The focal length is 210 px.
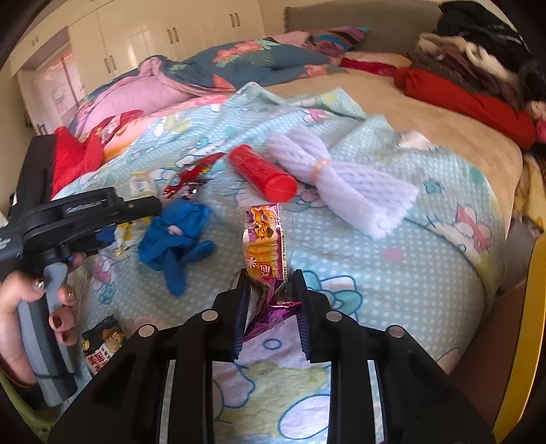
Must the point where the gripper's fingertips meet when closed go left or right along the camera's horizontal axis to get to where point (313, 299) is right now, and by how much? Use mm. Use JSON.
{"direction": "right", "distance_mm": 18}

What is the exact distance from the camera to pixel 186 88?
725 millimetres

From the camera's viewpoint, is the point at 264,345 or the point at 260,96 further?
the point at 260,96

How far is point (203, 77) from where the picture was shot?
66.3 centimetres

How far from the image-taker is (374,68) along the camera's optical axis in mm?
738

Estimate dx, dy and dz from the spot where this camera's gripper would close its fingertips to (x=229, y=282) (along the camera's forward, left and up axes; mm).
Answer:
(6, 30, -3)

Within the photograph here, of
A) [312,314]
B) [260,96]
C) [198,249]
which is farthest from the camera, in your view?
[260,96]

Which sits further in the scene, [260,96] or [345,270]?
[260,96]

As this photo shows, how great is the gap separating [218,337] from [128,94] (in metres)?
1.176

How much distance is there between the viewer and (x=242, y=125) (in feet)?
0.991

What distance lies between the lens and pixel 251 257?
118 millimetres

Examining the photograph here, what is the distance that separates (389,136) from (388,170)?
0.079 m

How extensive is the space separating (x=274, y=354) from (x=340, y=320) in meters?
0.048

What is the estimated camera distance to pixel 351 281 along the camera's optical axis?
11.8cm

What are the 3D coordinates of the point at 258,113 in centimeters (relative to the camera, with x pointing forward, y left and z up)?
(31.2, 2.2, 18.4)

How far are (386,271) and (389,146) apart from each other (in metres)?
0.158

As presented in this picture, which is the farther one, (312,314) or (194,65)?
(194,65)

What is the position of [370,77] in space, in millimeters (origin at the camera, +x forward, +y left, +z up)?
(646, -413, 613)

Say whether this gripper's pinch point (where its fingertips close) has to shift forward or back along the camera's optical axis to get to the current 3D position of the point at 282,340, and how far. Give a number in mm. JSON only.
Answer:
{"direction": "back", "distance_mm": 26}

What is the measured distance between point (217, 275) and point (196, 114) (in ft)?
1.030

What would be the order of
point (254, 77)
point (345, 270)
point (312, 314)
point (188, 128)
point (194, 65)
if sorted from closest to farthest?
1. point (312, 314)
2. point (345, 270)
3. point (188, 128)
4. point (254, 77)
5. point (194, 65)

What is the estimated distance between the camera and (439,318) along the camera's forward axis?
0.302 ft

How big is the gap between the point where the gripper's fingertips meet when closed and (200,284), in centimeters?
5.2

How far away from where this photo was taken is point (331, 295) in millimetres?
116

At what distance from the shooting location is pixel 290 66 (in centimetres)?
66.4

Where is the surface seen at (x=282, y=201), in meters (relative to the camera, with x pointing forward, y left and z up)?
(0.179, -0.009, 0.020)

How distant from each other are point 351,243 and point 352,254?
1.0 cm
